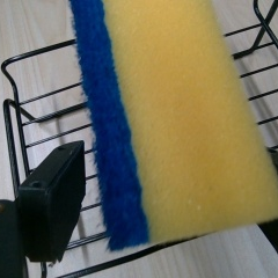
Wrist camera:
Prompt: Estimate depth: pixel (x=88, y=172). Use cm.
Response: 20.1 cm

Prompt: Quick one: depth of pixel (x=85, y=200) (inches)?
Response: 7.6 in

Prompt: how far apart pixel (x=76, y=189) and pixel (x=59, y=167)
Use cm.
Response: 1.3 cm

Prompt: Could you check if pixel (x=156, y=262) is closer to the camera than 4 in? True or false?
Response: false

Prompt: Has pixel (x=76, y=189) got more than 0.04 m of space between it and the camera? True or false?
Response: true

